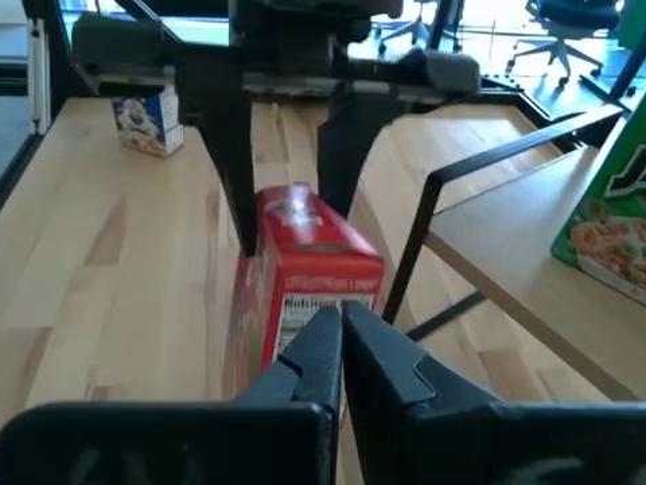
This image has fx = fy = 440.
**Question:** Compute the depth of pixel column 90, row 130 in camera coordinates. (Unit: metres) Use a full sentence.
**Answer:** From the lens, pixel column 90, row 130 is about 0.569 m away.

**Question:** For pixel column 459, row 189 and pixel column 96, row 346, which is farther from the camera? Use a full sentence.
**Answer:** Between pixel column 96, row 346 and pixel column 459, row 189, the one that lies farther from the camera is pixel column 459, row 189.

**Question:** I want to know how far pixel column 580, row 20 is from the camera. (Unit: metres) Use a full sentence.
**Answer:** The distance from the camera to pixel column 580, row 20 is 3.191 m.

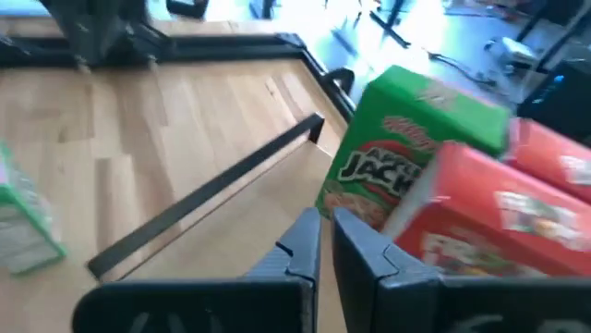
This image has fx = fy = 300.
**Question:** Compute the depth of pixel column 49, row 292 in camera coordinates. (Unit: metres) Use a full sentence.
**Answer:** From the lens, pixel column 49, row 292 is about 0.291 m away.

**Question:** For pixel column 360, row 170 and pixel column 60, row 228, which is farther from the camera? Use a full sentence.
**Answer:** Between pixel column 60, row 228 and pixel column 360, row 170, the one that lies farther from the camera is pixel column 60, row 228.

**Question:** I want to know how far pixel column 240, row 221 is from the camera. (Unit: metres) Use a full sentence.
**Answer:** The distance from the camera to pixel column 240, row 221 is 0.221 m.

